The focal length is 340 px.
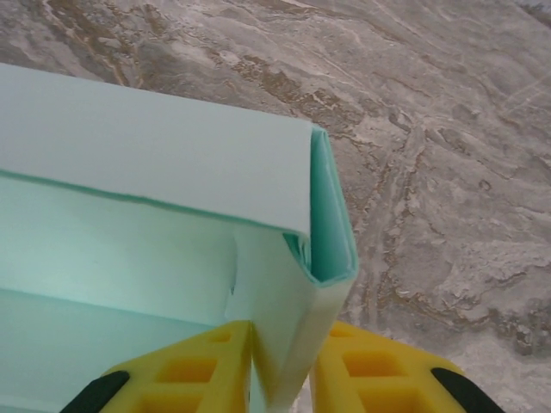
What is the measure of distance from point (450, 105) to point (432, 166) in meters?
0.08

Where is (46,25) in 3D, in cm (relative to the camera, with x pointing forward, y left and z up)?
(25.2, 17.4, 13.7)

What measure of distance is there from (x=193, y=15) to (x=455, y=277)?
1.049ft

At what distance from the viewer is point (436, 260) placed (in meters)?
0.29

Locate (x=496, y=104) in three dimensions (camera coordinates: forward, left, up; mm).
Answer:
(361, -238, 111)

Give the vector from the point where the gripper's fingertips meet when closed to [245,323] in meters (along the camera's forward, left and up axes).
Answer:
(-0.007, 0.009, 0.005)

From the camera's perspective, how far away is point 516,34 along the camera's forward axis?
40.7cm

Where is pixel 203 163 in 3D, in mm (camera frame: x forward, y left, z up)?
(70, 15, 9)

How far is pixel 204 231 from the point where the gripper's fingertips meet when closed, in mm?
48

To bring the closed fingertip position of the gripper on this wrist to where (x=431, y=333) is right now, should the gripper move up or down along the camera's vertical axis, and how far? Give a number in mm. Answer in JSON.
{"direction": "down", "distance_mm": 65}

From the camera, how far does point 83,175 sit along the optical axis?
0.06 metres

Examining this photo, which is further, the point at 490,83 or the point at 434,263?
the point at 490,83

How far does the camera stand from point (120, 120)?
0.251 ft

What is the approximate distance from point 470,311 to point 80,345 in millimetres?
285

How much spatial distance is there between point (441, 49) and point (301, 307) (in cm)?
39.7

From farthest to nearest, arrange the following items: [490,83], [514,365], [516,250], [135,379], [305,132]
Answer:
[490,83] > [516,250] > [514,365] > [305,132] > [135,379]

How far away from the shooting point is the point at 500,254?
305mm

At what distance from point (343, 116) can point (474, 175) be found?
144 millimetres

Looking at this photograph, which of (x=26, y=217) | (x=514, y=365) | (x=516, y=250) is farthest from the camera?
(x=516, y=250)

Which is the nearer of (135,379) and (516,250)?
(135,379)

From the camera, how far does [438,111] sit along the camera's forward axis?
33.5 centimetres

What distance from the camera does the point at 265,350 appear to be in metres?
0.08

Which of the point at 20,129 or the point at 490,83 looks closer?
the point at 20,129

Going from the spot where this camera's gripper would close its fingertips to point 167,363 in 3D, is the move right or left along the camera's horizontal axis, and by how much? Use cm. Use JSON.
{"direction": "left", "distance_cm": 2.4}

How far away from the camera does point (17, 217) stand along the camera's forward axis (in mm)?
120

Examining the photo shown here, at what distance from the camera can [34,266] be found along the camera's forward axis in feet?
0.43

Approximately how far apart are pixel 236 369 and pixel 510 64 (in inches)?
18.49
